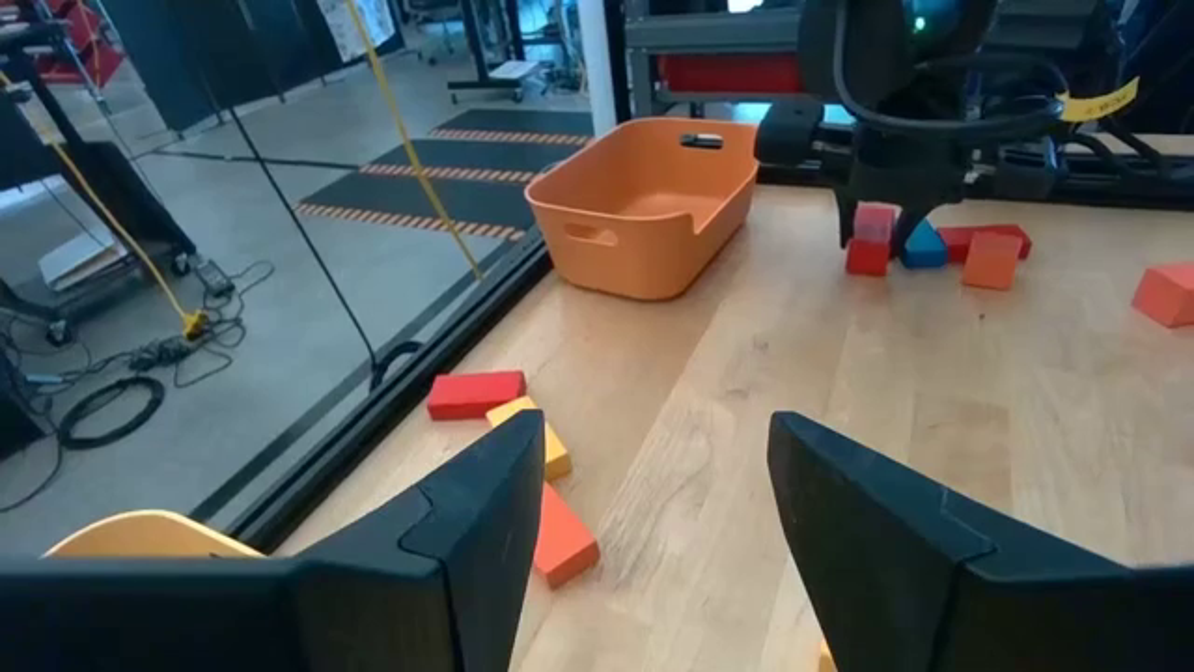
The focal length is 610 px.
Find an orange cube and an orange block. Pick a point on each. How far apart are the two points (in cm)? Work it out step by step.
Orange cube: at (1163, 299), depth ≈ 37.8 cm
Orange block: at (989, 271), depth ≈ 42.7 cm
Offset across the image ≈ 8.2 cm
Depth offset = 42.7 − 37.8 = 4.9 cm
Total distance = √(offset across the image² + depth offset²) = √(8.2² + 4.9²) = 9.6 cm
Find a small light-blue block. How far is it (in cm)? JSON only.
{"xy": [922, 254], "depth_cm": 46.0}
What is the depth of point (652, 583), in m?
0.285
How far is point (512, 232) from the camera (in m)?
2.467
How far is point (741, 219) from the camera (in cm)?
53.7
